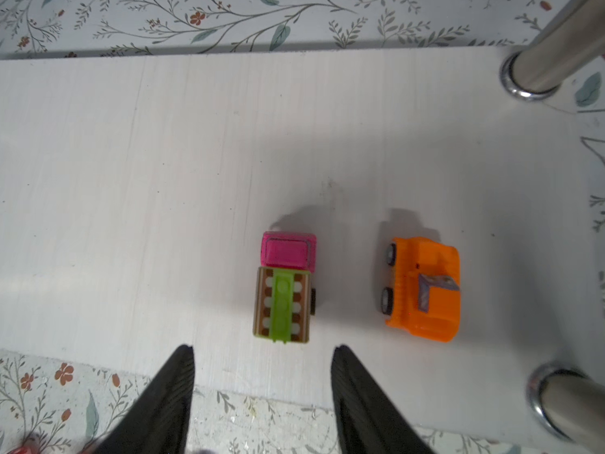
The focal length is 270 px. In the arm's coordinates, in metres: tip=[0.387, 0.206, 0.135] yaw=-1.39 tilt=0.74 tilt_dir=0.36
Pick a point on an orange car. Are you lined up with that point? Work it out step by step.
Orange car: pixel (422, 302)
Going straight down, the gripper lands at: (270, 343)
Error right in the image: about 0.066 m
Error up in the image: about 0.015 m
Image right, in the arm's axes = (cos(yaw), sin(yaw)) = (cos(-1.39), sin(-1.39)) = (0.180, -0.984)
Image up, in the arm's axes = (-sin(yaw), cos(yaw)) = (0.984, 0.180)
Move = error right * image right + error up * image up = 0.066 * (0.180, -0.984) + 0.015 * (0.984, 0.180) = (0.027, -0.062) m
Target = tip + move = (0.387, 0.206) + (0.027, -0.062) = (0.414, 0.144) m
Distance to move = sqrt(0.027^2 + (-0.062)^2) = 0.068 m
Lined up (within 0.02 m)? 0.068 >= 0.02, so no
